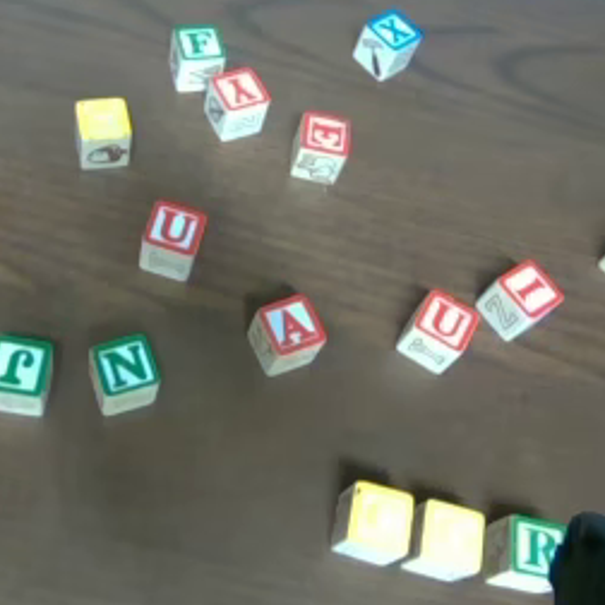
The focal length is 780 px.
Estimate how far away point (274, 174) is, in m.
0.503
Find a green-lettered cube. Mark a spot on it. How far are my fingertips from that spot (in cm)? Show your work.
Where the fingertips would meet: pixel (183, 559), depth ≈ 9.5 cm
Green-lettered cube: pixel (123, 366), depth ≈ 39.5 cm
Forward = object depth - fingertip depth = 39.5 - 9.5 = 30.0 cm
Right of the fingertips ≈ -3.3 cm
Down from the fingertips ≈ 0.8 cm
Straight-line distance = √(forward² + right² + down²) = √(30.0² + (-3.3)² + 0.8²) = 30.2 cm
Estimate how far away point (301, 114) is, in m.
0.530
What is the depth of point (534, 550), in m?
0.377
